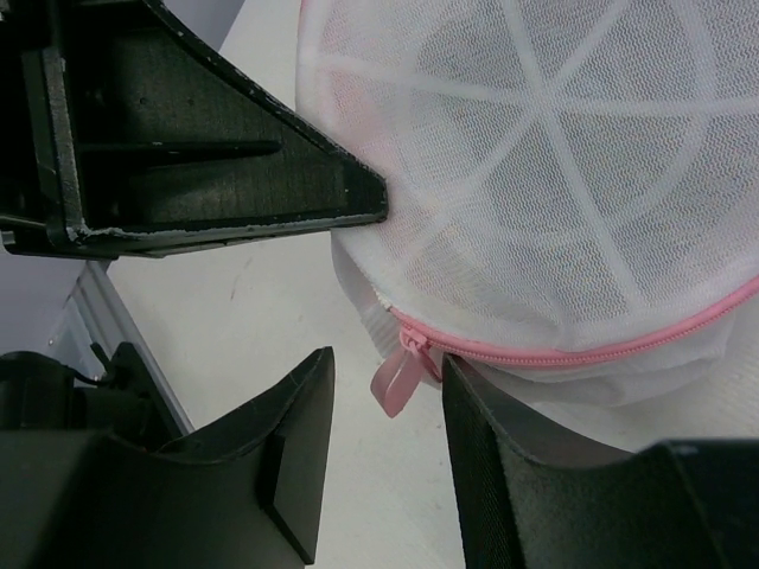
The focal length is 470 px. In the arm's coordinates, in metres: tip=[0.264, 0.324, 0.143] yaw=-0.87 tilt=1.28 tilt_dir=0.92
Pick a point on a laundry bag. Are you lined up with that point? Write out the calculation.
Laundry bag: at (569, 179)
Spot straight below the gripper: (401, 352)
Offset right in the picture ≈ 0.064 m
Offset up in the picture ≈ 0.035 m
Picture right, in the arm's axes = (cos(yaw), sin(yaw)) = (cos(-0.87), sin(-0.87)) = (0.645, -0.764)
Picture up, in the arm's axes = (-sin(yaw), cos(yaw)) = (0.764, 0.645)
Move = offset right × picture right + offset up × picture up = 0.064 × (0.645, -0.764) + 0.035 × (0.764, 0.645) = (0.068, -0.026) m
New position = tip + move = (0.264, 0.324) + (0.068, -0.026) = (0.332, 0.298) m
Length of the move = √(0.068² + (-0.026)²) = 0.073 m
Lined up (within 0.02 m)? 0.073 ≥ 0.02, so no
